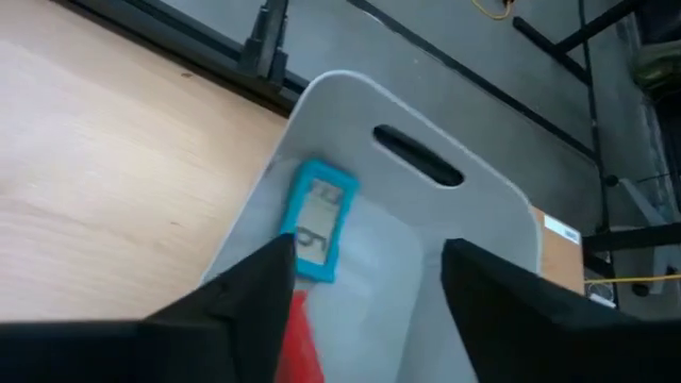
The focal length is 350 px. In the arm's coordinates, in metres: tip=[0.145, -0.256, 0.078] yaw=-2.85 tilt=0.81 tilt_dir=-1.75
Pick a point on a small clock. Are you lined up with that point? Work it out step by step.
Small clock: at (322, 190)
Spot straight below the gripper: (283, 275)
Offset right in the image ~ 0.016 m
Offset up in the image ~ 0.047 m
Image right, in the arm's axes = (cos(yaw), sin(yaw)) = (cos(-2.85), sin(-2.85)) = (-0.958, -0.287)
Image up, in the arm's axes = (-sin(yaw), cos(yaw)) = (0.287, -0.958)
Move = offset right * image right + offset up * image up = 0.016 * (-0.958, -0.287) + 0.047 * (0.287, -0.958) = (-0.002, -0.050) m
Target = tip + move = (0.145, -0.256) + (-0.002, -0.050) = (0.143, -0.306) m
Length of the move = sqrt((-0.002)**2 + (-0.050)**2) = 0.050 m
Lined up (within 0.02 m)? 0.050 >= 0.02, so no
